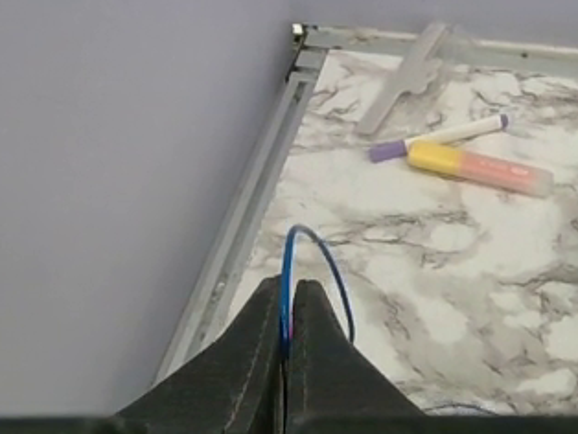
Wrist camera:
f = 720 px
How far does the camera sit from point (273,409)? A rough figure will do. 0.09 metres
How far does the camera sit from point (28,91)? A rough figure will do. 0.39 metres
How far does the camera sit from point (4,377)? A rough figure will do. 0.42 metres
